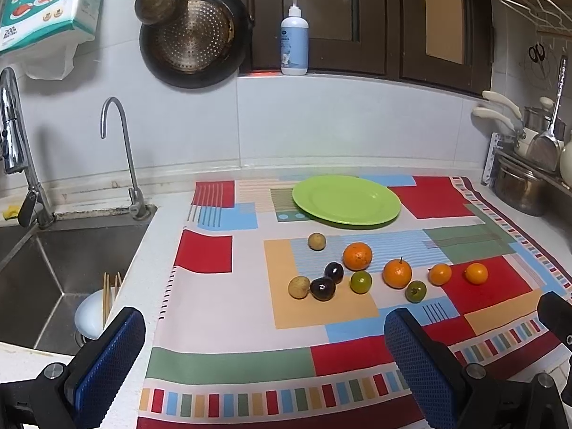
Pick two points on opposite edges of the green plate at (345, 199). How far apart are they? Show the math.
Real size ~ 21.9 cm
Edge pixels: (292, 193), (401, 207)
Size in pixels = sqrt((401 - 292)**2 + (207 - 193)**2) = 110 px
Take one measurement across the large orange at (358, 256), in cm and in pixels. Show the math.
Real size ~ 4.1 cm
Edge pixels: (342, 256), (372, 256)
Size in pixels = 372 - 342 = 30 px
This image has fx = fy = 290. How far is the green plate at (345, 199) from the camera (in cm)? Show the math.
Distance from the camera = focal length * real size / size in pixels = 290 * 21.9 / 110 = 57.7 cm
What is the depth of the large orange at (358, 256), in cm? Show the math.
Distance from the camera = focal length * real size / size in pixels = 290 * 4.1 / 30 = 39.6 cm
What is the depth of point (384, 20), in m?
0.535
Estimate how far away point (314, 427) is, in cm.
20.6
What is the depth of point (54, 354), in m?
0.253
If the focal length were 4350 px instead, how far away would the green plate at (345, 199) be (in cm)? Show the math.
Distance from the camera = focal length * real size / size in pixels = 4350 * 21.9 / 110 = 866.0 cm
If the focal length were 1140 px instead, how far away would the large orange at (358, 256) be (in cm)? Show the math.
Distance from the camera = focal length * real size / size in pixels = 1140 * 4.1 / 30 = 155.8 cm
